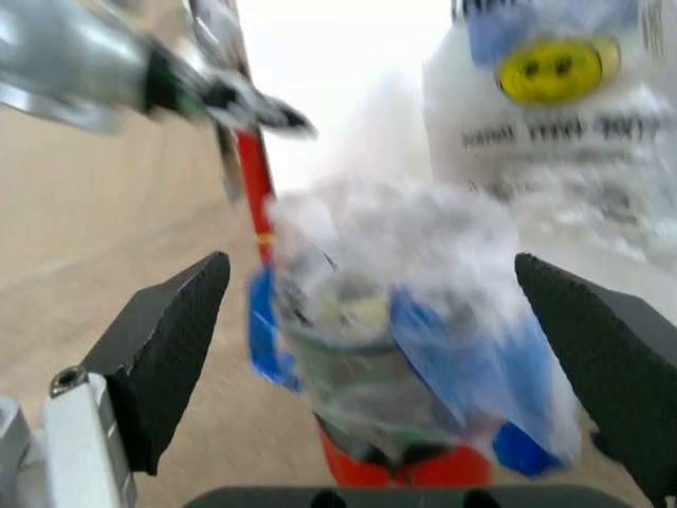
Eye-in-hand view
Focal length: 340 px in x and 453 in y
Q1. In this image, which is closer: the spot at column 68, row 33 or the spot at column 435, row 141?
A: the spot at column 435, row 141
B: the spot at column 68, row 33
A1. B: the spot at column 68, row 33

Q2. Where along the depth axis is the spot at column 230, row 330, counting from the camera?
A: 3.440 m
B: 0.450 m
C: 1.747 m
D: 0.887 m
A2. D: 0.887 m

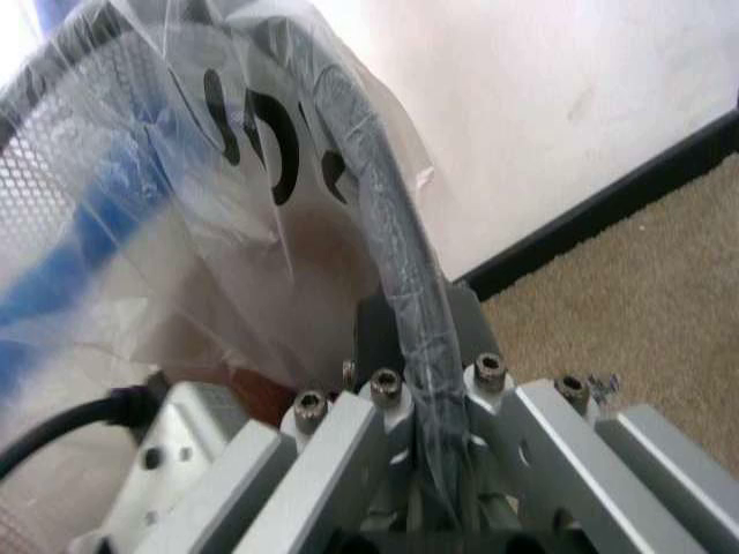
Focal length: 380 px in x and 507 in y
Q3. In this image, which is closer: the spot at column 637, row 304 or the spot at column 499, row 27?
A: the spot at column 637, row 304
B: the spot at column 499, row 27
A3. B: the spot at column 499, row 27

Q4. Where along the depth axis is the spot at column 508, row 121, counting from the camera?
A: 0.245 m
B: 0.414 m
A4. B: 0.414 m

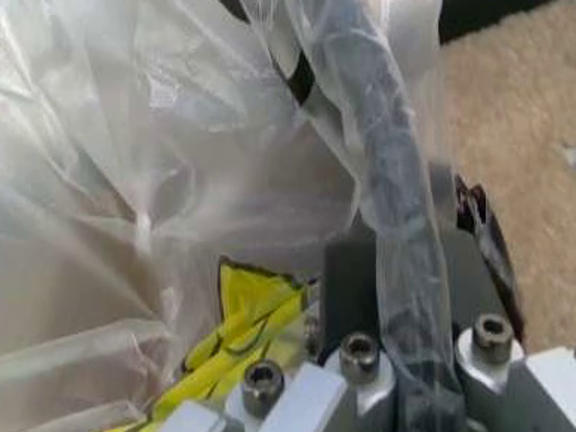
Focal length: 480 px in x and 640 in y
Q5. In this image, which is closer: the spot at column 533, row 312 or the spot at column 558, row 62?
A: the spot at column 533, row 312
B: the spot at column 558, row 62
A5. A: the spot at column 533, row 312

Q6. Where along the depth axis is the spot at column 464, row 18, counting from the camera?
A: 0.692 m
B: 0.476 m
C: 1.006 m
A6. B: 0.476 m

